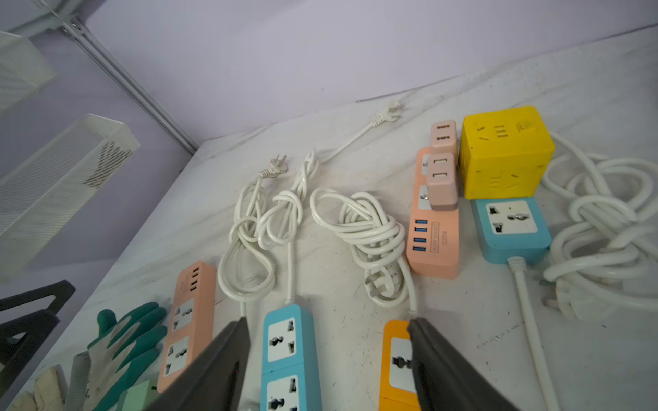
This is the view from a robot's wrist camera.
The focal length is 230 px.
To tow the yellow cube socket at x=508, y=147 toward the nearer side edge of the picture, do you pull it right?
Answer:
Yes.
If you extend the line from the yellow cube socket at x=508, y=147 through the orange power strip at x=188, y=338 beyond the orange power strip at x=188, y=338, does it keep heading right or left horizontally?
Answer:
Left.
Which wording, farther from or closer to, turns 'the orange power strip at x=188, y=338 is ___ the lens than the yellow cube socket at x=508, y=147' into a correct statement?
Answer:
Farther from.
